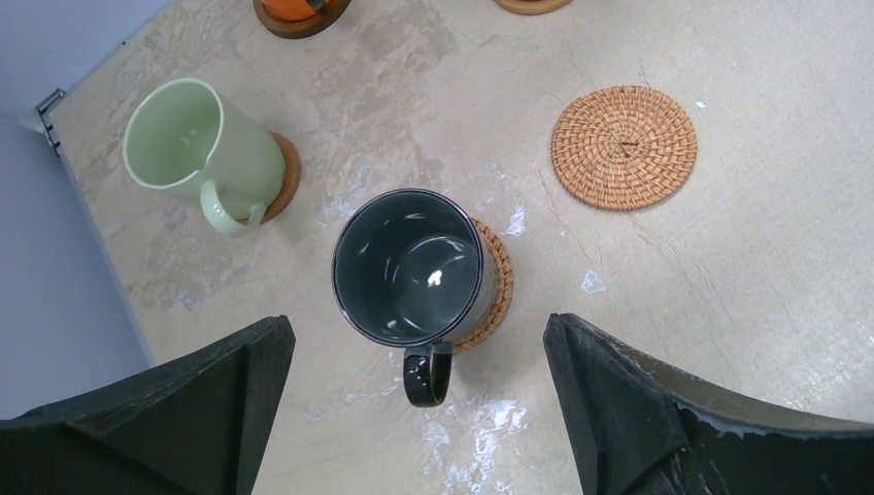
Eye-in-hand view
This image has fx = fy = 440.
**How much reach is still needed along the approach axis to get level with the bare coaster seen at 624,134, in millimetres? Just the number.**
198

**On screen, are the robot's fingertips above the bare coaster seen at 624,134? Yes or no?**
no

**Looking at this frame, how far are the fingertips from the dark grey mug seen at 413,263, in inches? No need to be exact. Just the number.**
7

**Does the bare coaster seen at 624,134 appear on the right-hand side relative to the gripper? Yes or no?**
yes

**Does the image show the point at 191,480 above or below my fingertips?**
below

